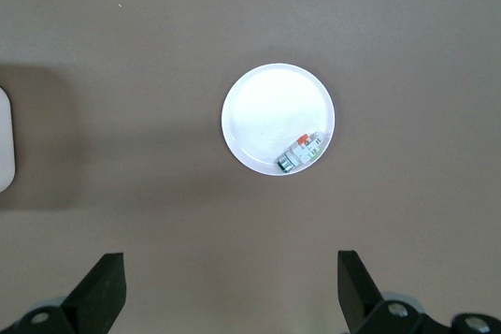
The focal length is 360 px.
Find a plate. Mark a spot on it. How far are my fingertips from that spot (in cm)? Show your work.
Where the fingertips would meet: pixel (231, 258), depth ≈ 16.4 cm
Plate: pixel (277, 104), depth ≈ 59.9 cm
Forward = object depth - fingertip depth = 59.9 - 16.4 = 43.5 cm
Right of the fingertips ≈ 4.7 cm
Down from the fingertips ≈ -9.7 cm
Distance = √(forward² + right² + down²) = √(43.5² + 4.7² + (-9.7)²) = 44.8 cm
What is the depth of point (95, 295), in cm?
12.1
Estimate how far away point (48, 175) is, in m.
0.631
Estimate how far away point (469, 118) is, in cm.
59.8
